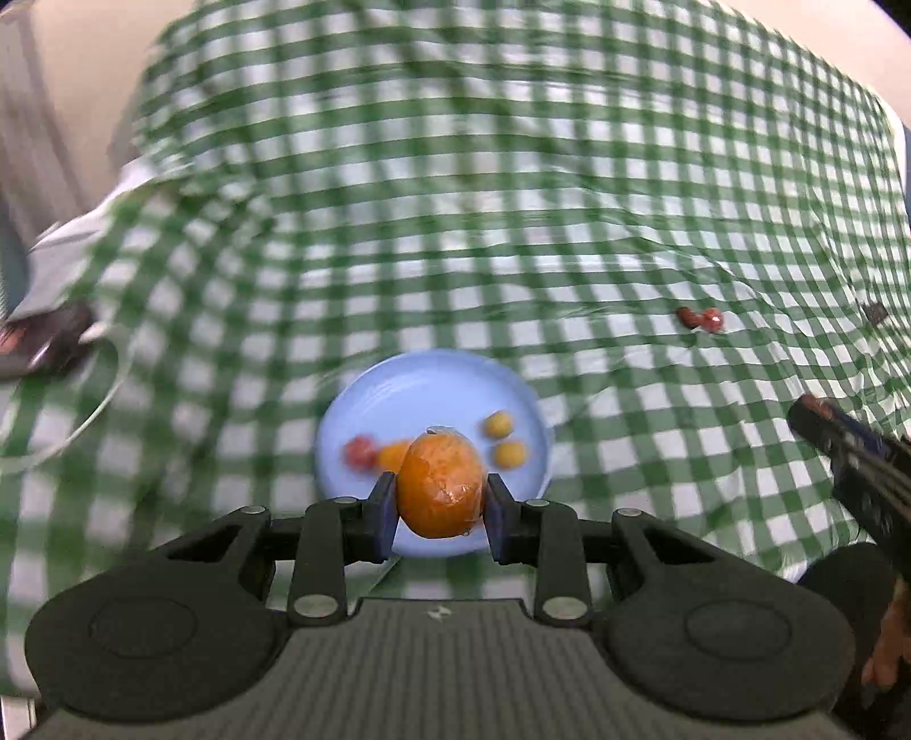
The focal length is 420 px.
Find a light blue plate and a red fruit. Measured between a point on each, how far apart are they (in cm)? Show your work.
Light blue plate: pixel (413, 391), depth ≈ 41.2 cm
Red fruit: pixel (362, 451), depth ≈ 35.0 cm
Offset across the image ≈ 6.2 cm
Depth offset = 41.2 − 35.0 = 6.2 cm
Distance = √(offset across the image² + depth offset²) = √(6.2² + 6.2²) = 8.8 cm
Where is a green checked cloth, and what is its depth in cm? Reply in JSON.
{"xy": [513, 183], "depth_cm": 56.3}
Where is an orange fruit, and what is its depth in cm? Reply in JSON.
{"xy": [441, 476], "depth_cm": 13.7}
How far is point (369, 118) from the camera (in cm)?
50.0
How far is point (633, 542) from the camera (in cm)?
8.0
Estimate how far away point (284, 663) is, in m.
0.04
